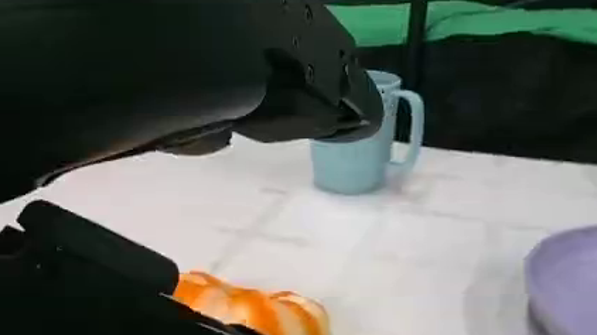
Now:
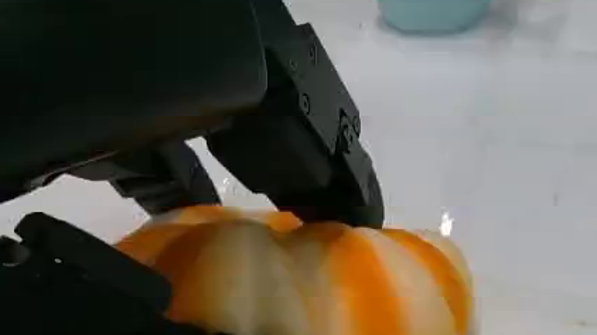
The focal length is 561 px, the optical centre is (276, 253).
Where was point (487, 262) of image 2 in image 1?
[357, 316]
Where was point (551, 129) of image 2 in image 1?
[407, 252]
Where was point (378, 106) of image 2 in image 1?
[307, 234]
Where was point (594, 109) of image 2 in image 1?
[435, 243]
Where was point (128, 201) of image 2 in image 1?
hidden
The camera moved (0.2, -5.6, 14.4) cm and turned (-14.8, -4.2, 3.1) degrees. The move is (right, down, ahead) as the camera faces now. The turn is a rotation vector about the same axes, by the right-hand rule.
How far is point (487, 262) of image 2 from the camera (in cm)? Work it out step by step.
Match in image 1: (357, 316)
Lens distortion: small
Without the rotation = (357, 316) rotated by (14.8, 4.2, -3.1) degrees = (400, 164)
Parallax in y = 164 - 262 = -98 px
Pixels from centre = 164 - 253 = -89 px
Depth = (focal length · move down - pixels from centre · move ahead) / parallax = (561 · (-5.6) - (-89) · 14.4) / (-98) = (-3141.6 - (-1281.6)) / (-98) = -1860 / (-98) = 19.0 cm
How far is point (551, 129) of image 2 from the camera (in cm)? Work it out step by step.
Match in image 1: (407, 252)
Lens distortion: small
Without the rotation = (407, 252) rotated by (14.8, 4.2, -3.1) degrees = (453, 93)
Parallax in x = 453 - 551 = -98 px
Pixels from centre = 453 - 276 = 177 px
Depth = (focal length · move right - pixels from centre · move ahead) / parallax = (561 · 0.2 - 177 · 14.4) / (-98) = (112.2 - 2548.8) / (-98) = -2436.6 / (-98) = 24.9 cm
